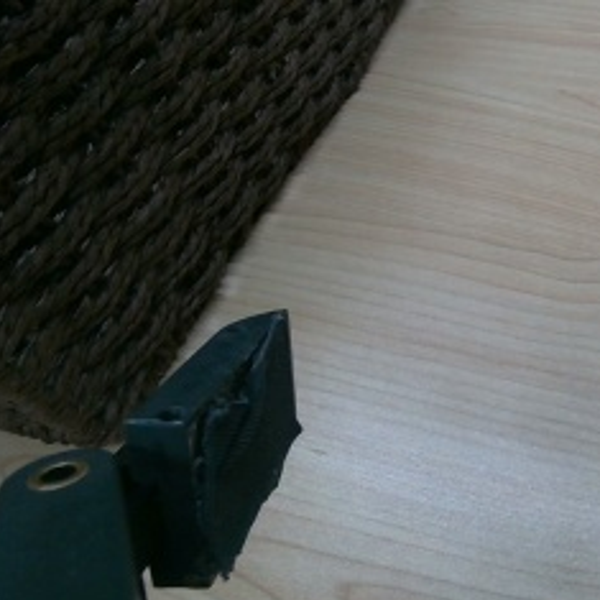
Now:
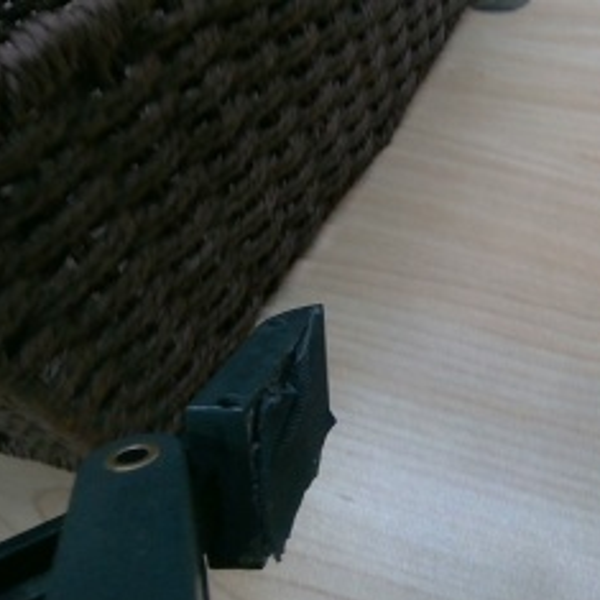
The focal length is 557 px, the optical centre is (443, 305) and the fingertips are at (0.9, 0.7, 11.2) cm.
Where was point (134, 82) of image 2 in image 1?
[46, 8]
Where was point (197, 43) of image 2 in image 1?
out of view
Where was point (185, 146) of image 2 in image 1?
[119, 86]
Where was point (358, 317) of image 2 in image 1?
[328, 269]
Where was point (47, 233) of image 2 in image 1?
out of view
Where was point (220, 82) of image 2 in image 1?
[154, 14]
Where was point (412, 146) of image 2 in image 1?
[381, 91]
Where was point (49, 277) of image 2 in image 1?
out of view
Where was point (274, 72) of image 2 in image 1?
[218, 6]
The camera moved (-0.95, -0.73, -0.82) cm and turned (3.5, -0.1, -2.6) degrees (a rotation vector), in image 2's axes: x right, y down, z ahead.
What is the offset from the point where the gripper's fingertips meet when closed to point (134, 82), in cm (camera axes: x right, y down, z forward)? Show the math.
Same point in image 1: (46, 8)
Lens distortion: small
With the camera's turn undone = (46, 8) rotated by (-3.5, 0.1, 2.6) degrees = (72, 34)
Parallax in x = 72 - 134 = -62 px
Pixels from centre = 72 - 443 = -371 px
Depth = (focal length · move right - pixels from centre · move ahead) / parallax = (557 · (-0.95) - (-371) · (-0.82)) / (-62) = (-529.15 - 304.22) / (-62) = -833.37 / (-62) = 13.4 cm
Right of the camera = (x - centre x) · depth / focal length = (134 - 443) · 13.4 / 557 = -7.4 cm
Down from the camera = (y - centre y) · depth / focal length = (82 - 305) · 13.4 / 557 = -5.4 cm
From the fingertips = (right, down, depth) - fingertips = (-7.4, -5.4, 13.4) - (0.9, 0.7, 11.2) = (-8.3, -6.1, 2.2) cm
Between the fingers? no
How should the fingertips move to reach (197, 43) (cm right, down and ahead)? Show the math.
Same point in image 1: out of view, so can't triangulate
Estimated depth ≈ 15.1 cm
Right of the camera = (x - centre x) · depth / focal length = (197 - 443) · 15.1 / 557 = -6.7 cm
Down from the camera = (y - centre y) · depth / focal length = (43 - 305) · 15.1 / 557 = -7.1 cm
From the fingertips = (right, down, depth) - fingertips = (-6.7, -7.1, 15.1) - (0.9, 0.7, 11.2) = (-7.6, -7.8, 3.9) cm
Between the fingers? no
